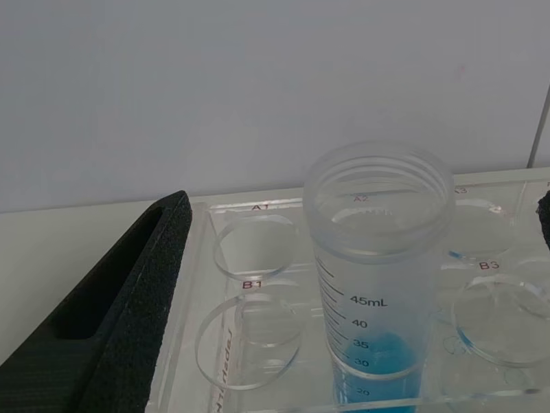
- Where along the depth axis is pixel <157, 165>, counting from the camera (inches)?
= 11.4
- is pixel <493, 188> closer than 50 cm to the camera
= Yep
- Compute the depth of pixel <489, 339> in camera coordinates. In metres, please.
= 0.177
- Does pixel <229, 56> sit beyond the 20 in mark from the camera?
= Nope
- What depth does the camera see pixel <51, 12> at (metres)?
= 0.232
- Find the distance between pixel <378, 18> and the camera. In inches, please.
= 8.7
